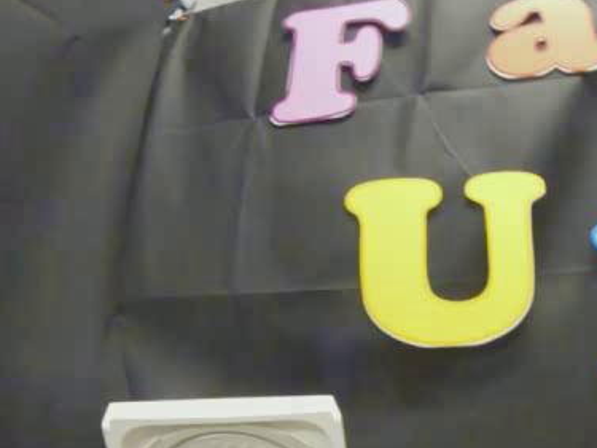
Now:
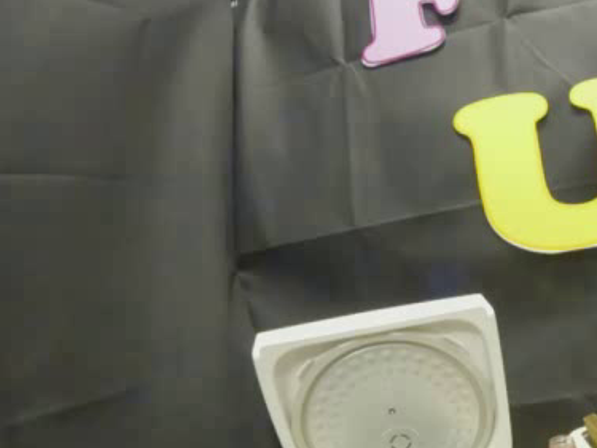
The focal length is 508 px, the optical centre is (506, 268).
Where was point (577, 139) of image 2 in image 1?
[465, 234]
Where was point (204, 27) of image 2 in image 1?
[131, 53]
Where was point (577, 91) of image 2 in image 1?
[473, 184]
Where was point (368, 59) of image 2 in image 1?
[276, 117]
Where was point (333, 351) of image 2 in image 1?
[180, 433]
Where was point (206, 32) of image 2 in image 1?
[132, 58]
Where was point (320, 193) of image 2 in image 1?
[206, 250]
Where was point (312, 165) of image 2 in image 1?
[203, 218]
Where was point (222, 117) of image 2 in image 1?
[128, 151]
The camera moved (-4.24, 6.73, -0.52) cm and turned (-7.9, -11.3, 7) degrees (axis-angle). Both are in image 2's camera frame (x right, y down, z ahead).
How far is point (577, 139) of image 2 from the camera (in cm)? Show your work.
In image 1: (465, 234)
Lens distortion: too large to triangulate
Estimated depth ~ 91.3 cm
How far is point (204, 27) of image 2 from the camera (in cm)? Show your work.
In image 1: (131, 53)
Lens distortion: too large to triangulate
Estimated depth ~ 96.7 cm
